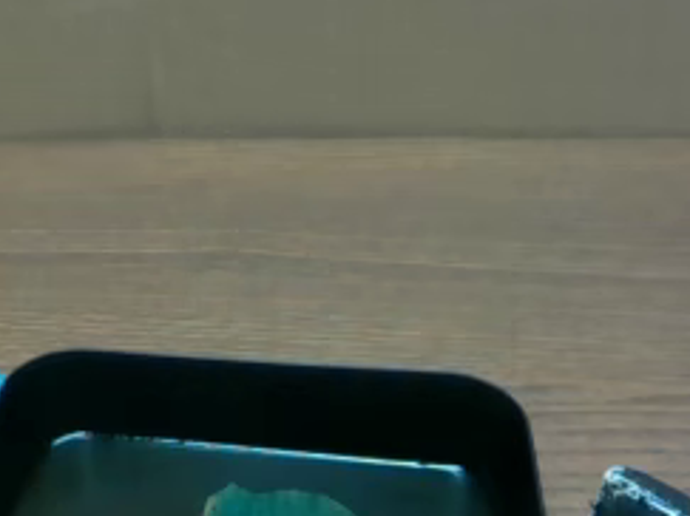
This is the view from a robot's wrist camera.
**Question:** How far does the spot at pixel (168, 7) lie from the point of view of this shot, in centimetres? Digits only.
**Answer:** 58.8

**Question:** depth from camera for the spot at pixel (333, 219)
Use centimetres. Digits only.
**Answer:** 53.7

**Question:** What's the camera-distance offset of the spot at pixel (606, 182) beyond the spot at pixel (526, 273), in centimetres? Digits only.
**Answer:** 8.7

